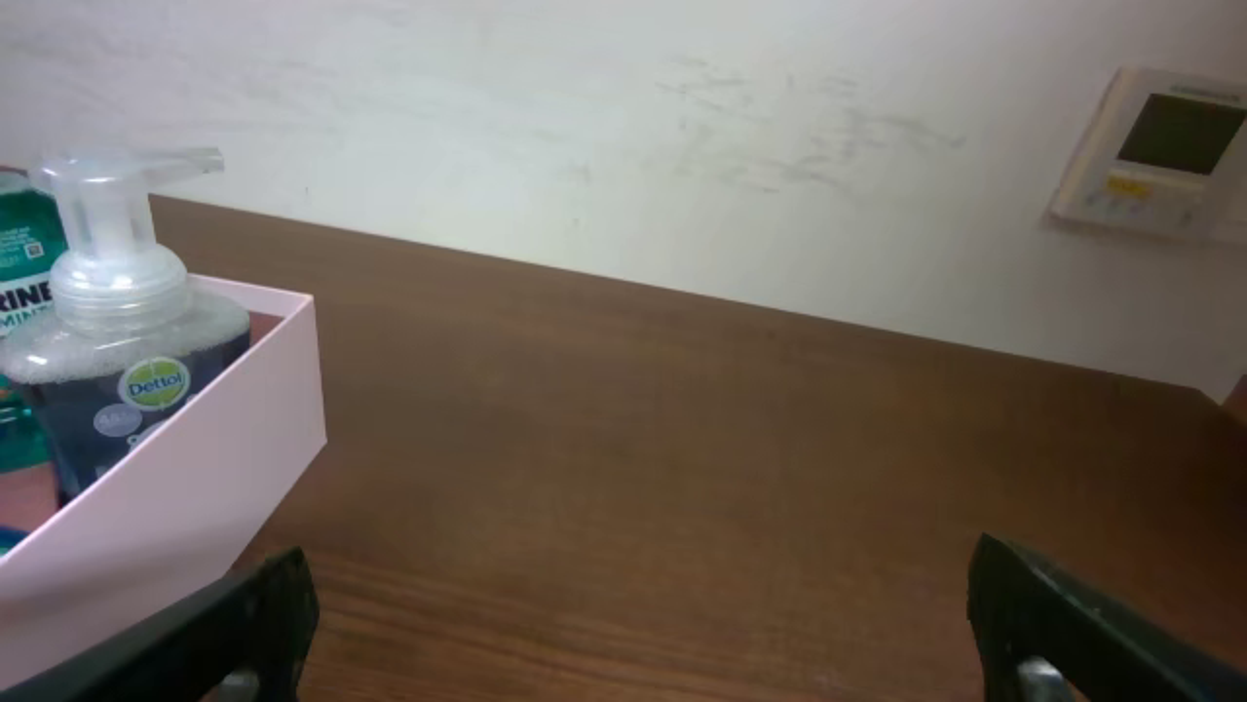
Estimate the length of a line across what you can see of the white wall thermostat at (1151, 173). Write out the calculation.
True size ≈ 13.4 cm
Edge pixels: (1142, 231), (1169, 72)
Apparent size = √((1169 − 1142)² + (231 − 72)²) = 161 px
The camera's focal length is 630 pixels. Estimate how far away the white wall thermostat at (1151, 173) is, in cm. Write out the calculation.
Depth = focal length × true size ÷ apparent size = 630 × 13.4 ÷ 161 = 52.4 cm
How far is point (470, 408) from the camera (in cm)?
41.0
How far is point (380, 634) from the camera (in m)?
0.263
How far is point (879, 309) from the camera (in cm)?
63.9
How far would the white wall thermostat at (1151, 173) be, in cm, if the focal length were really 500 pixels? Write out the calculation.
Depth = focal length × true size ÷ apparent size = 500 × 13.4 ÷ 161 = 41.6 cm
